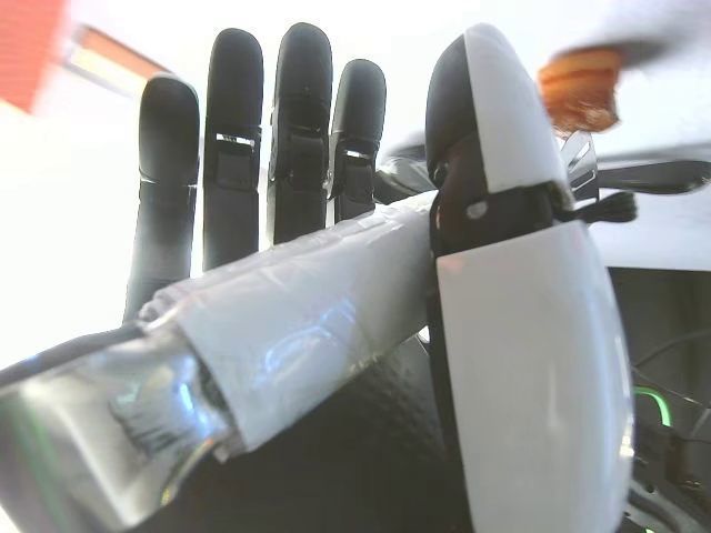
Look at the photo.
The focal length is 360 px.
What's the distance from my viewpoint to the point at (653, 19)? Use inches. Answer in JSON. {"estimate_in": 5.4}
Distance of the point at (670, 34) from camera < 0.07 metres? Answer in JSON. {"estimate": false}
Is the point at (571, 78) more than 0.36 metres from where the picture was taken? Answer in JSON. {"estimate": false}
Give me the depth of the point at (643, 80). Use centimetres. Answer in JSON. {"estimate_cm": 17.3}
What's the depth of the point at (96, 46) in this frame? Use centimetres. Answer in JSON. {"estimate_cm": 19.9}
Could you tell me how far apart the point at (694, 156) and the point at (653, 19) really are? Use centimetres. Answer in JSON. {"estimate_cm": 13.6}
